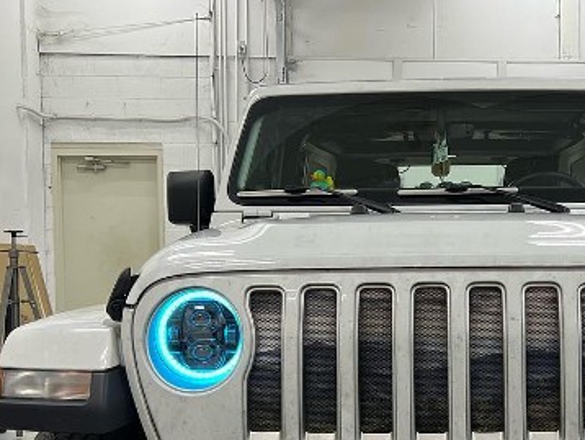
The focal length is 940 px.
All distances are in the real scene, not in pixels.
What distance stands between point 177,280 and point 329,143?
135 centimetres

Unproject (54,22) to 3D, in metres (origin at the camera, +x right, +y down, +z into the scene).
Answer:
(-2.35, -1.97, 10.25)

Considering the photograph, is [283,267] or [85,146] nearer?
[283,267]

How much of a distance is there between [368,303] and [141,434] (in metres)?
0.65

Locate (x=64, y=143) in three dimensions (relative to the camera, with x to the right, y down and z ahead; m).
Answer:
(-2.29, -0.76, 10.25)

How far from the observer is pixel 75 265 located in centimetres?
1038

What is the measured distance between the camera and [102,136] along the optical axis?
33.5 ft

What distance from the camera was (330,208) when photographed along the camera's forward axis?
2647 millimetres

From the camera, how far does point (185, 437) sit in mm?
1817

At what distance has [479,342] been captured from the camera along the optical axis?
173 cm

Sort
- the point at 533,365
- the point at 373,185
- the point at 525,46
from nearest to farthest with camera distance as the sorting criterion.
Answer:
the point at 533,365 < the point at 373,185 < the point at 525,46

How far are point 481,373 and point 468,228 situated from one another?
33 centimetres

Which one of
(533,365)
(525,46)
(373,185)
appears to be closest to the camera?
(533,365)

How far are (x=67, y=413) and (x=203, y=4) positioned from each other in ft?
28.9

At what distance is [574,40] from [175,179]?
804 centimetres

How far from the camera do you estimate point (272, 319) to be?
1.81m

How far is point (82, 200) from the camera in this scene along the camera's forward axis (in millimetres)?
10332

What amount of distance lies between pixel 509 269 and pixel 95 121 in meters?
8.88

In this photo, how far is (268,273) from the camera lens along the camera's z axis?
1.81 metres

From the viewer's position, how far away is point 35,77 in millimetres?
10129

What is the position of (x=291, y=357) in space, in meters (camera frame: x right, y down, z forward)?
(0.00, 0.26, 1.76)

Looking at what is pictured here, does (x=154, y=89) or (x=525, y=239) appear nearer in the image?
(x=525, y=239)

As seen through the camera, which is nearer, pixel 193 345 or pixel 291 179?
pixel 193 345
